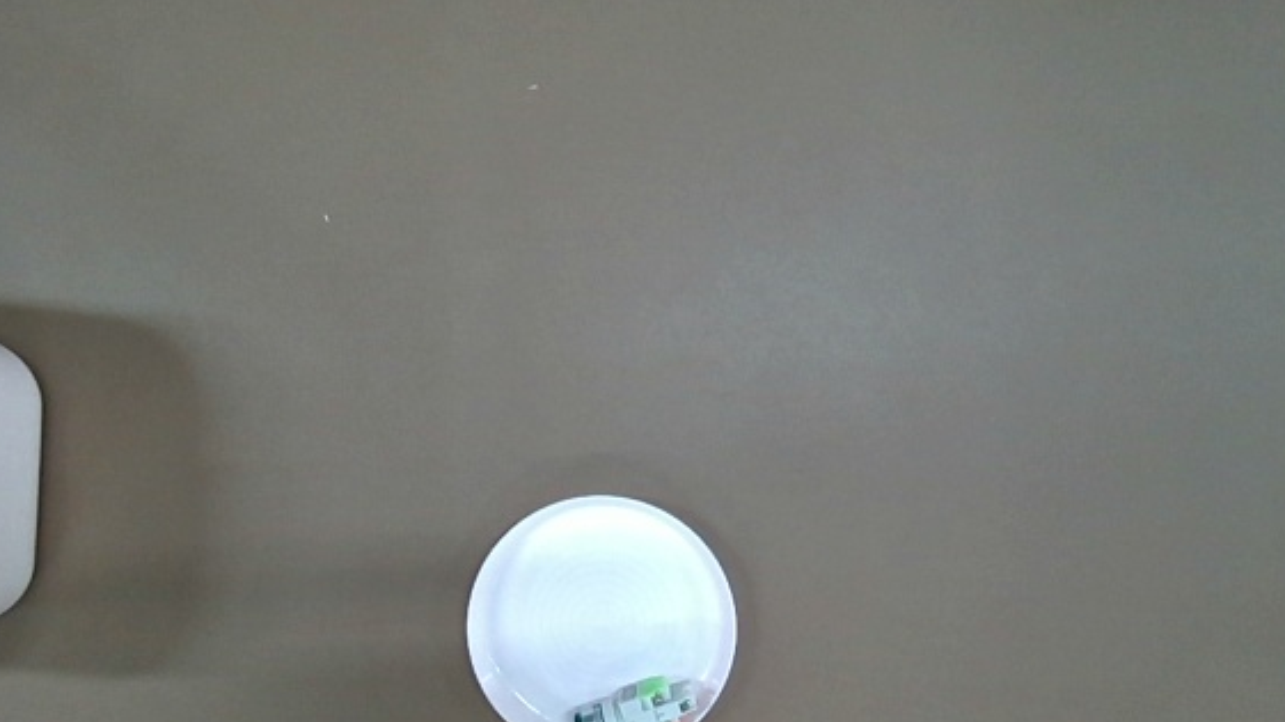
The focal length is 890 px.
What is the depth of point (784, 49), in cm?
59.5
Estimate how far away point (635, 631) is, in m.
0.621
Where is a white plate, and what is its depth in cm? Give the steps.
Position in the image: (603, 597)
Edge pixels: (468, 628), (734, 628)
Size in pixels = 734 − 468 = 266 px
Physical size ≈ 18.3 cm
Distance from the camera = focal length × physical size / size in pixels = 890 × 18.3 / 266 = 61.2 cm
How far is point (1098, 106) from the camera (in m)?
0.595
